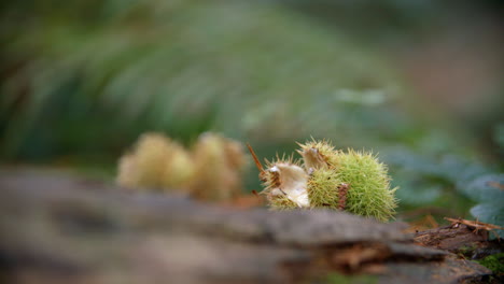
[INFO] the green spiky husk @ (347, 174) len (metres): 0.070
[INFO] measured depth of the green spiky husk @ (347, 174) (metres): 0.291
